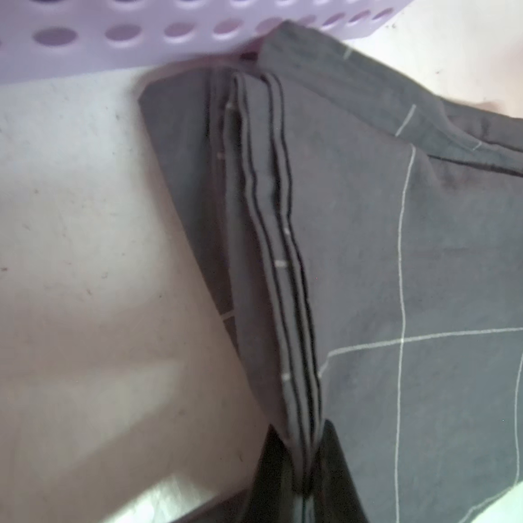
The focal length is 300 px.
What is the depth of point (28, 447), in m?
0.084
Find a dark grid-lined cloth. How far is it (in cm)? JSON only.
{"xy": [394, 222], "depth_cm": 11.1}
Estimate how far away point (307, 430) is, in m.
0.083
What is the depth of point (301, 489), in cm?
7.7
